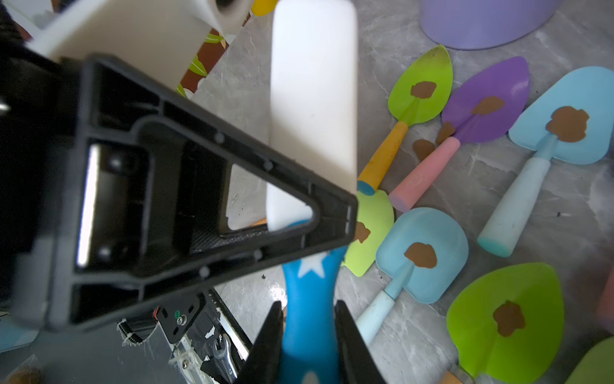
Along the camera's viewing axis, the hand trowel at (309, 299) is 0.07 m out.
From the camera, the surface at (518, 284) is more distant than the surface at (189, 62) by 0.09 m.
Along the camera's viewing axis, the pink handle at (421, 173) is 0.23 m out.
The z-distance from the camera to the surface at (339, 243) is 0.07 m.
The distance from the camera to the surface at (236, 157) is 0.06 m.
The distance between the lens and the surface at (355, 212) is 0.07 m.
